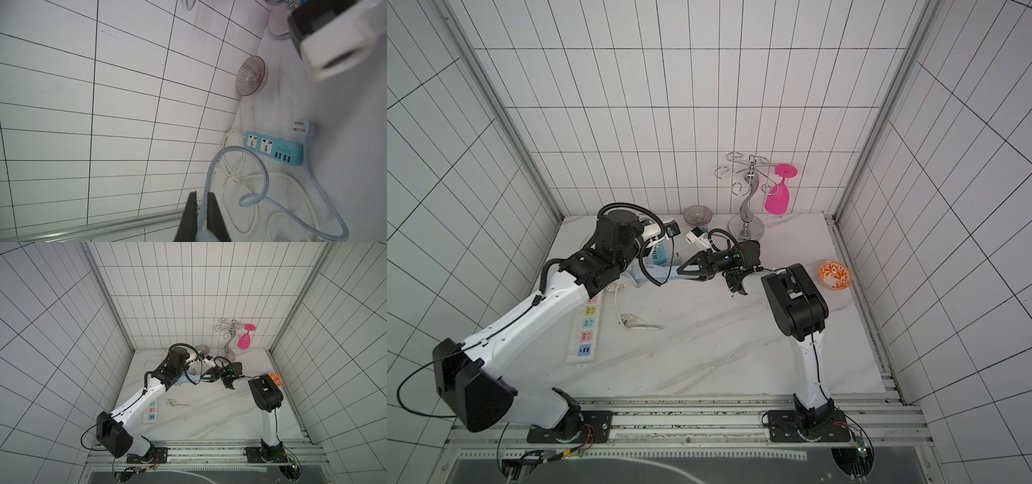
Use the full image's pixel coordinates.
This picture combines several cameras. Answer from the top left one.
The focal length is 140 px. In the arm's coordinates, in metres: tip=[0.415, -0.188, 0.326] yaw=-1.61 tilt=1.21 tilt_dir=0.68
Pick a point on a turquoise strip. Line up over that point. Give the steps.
Turquoise strip: pixel (274, 151)
Spot straight below the gripper: (352, 179)
Offset right in the picture ≈ -0.115 m
Offset up in the picture ≈ 0.058 m
Picture right, in the arm's axes = (cos(yaw), sin(yaw)) = (cos(-1.61), sin(-1.61)) = (-0.039, -0.999)
Picture up, in the arm's axes = (-sin(yaw), cos(yaw)) = (0.999, -0.039)
Move = offset right · picture right + offset up · picture up = -0.115 · (-0.039, -0.999) + 0.058 · (0.999, -0.039) = (0.062, 0.113) m
Target = tip + move = (0.415, -0.188) + (0.062, 0.113) = (0.477, -0.075) m
Length of the move = √(0.062² + 0.113²) = 0.129 m
Lined up to begin with (within 0.02 m)? 0.129 ≥ 0.02, so no
